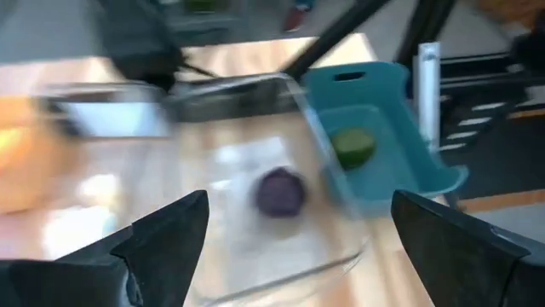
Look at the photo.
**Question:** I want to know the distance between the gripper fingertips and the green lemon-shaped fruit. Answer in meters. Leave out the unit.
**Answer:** 0.249

